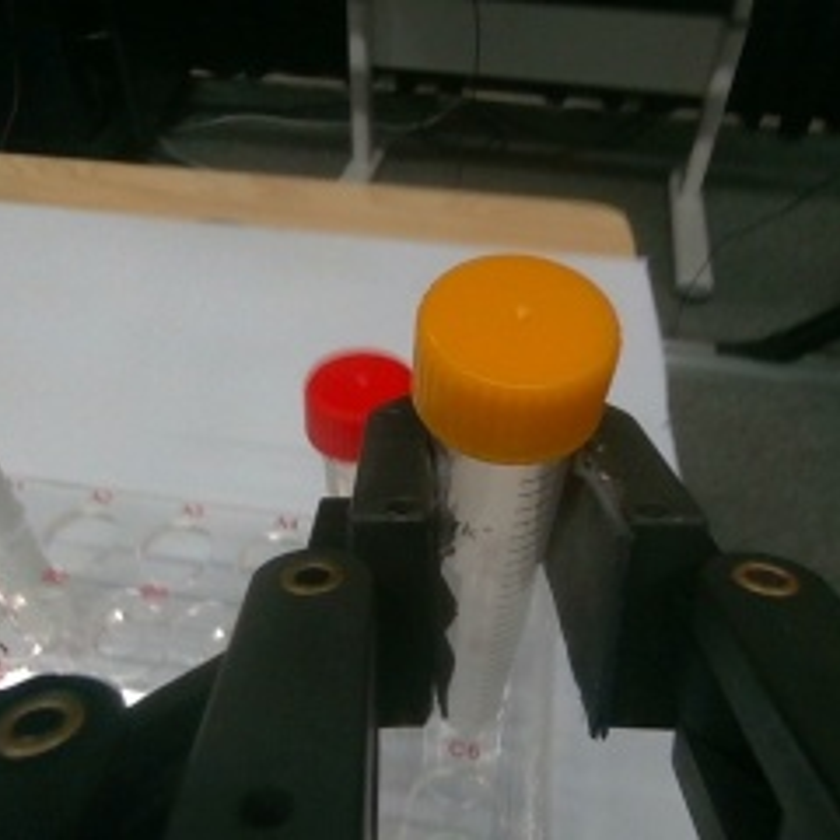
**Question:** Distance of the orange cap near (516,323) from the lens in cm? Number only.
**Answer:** 6.6

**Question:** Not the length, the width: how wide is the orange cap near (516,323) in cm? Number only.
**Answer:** 1.7

